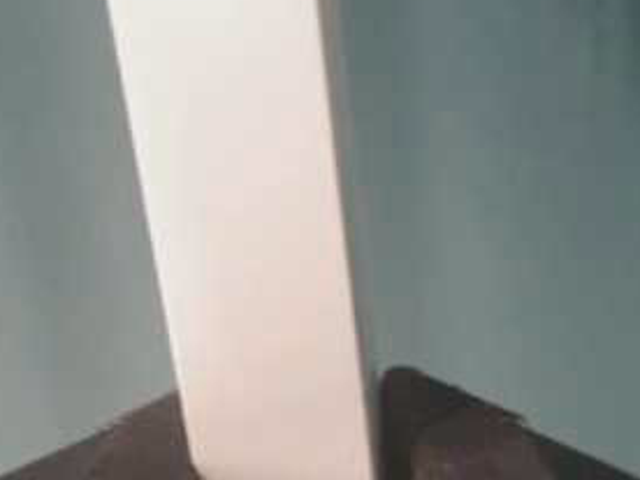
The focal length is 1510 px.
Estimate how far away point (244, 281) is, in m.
0.117
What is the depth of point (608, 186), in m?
0.340
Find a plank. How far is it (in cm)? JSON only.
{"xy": [251, 277], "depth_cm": 11.7}
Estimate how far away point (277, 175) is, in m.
0.114
